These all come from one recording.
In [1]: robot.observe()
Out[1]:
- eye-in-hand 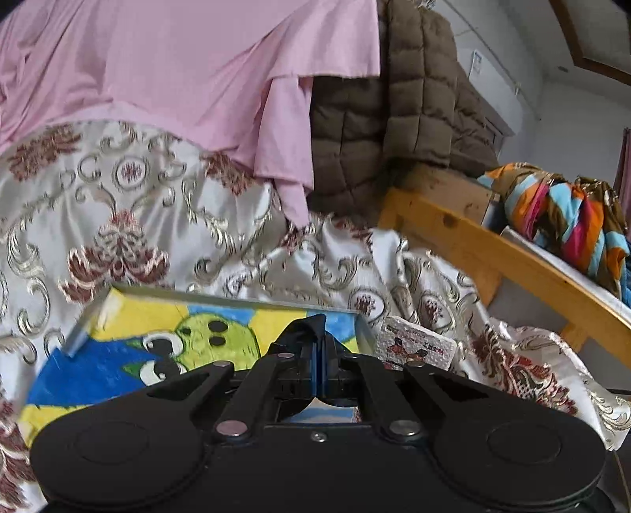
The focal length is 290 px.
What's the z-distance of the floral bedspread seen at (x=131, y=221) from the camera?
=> Approx. 34.5 centimetres.
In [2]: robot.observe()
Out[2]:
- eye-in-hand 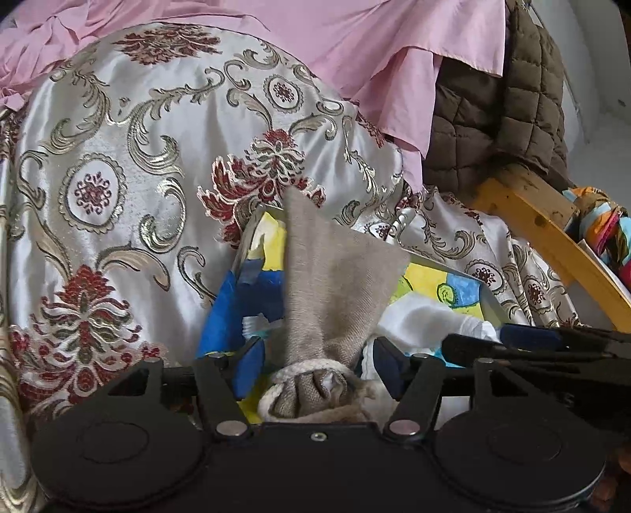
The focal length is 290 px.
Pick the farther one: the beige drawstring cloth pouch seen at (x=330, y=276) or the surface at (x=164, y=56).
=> The surface at (x=164, y=56).
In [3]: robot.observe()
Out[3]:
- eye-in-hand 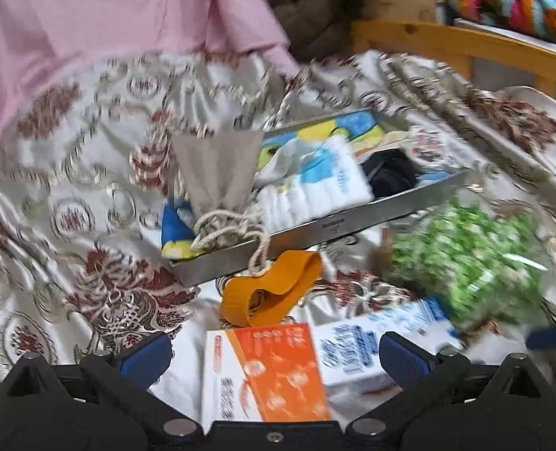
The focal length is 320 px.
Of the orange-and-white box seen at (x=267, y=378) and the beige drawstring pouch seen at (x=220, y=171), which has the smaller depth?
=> The orange-and-white box.
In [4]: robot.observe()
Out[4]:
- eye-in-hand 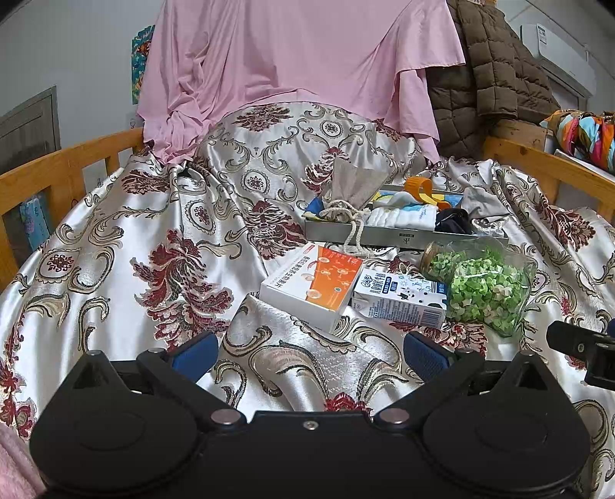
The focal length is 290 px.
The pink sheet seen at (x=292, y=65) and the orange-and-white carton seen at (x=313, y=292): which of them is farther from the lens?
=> The pink sheet.
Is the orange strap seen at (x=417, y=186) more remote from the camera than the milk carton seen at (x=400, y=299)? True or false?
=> True.
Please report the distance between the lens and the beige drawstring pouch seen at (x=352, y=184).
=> Approx. 47.7 centimetres.
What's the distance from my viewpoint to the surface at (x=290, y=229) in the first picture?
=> Approx. 56.4 centimetres.
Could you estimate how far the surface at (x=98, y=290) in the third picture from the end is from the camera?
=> Approx. 15.2 centimetres.
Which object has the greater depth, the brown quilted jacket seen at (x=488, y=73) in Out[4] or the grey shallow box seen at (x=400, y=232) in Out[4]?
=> The brown quilted jacket.
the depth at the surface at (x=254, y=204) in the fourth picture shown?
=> Approx. 54.1 centimetres.
